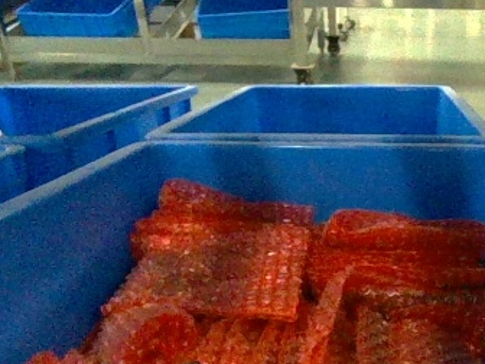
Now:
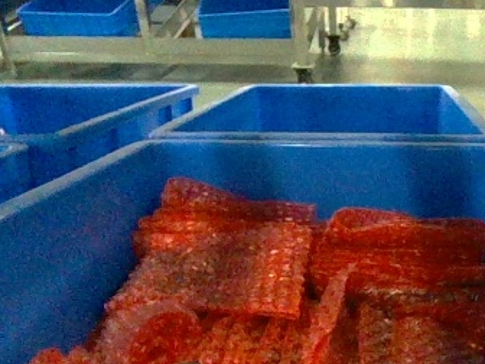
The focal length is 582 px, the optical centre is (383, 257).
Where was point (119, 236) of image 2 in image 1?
[116, 238]
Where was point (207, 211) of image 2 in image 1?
[204, 213]
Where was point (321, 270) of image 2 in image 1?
[318, 272]
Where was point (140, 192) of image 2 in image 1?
[138, 194]
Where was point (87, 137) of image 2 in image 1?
[84, 139]
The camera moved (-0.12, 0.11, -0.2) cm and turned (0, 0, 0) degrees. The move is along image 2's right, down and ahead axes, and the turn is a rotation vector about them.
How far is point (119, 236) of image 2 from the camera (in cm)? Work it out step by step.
Same point in image 1: (116, 238)
Lens distortion: small
Corrected for the turn = (116, 238) rotated by (0, 0, 0) degrees = (116, 238)
Parallax in x = 116 - 119 = -3 px, too small to triangulate
Depth by eye: about 46.1 cm
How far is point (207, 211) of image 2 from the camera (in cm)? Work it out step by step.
Same point in image 1: (204, 213)
Lens distortion: small
Corrected for the turn = (204, 213) rotated by (0, 0, 0) degrees = (204, 213)
Parallax in x = 204 - 207 = -3 px, too small to triangulate
Depth by eye: about 50.4 cm
